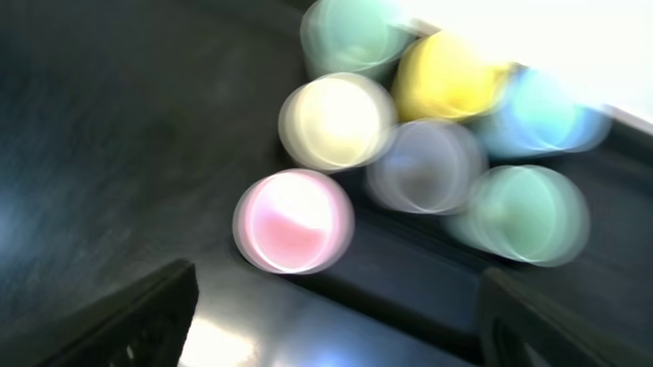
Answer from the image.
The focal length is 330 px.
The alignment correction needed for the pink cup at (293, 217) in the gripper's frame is 3 cm left and 6 cm down.
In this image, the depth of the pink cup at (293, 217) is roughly 24 cm.
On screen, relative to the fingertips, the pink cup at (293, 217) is higher.
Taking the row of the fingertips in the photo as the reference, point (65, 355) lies below it.
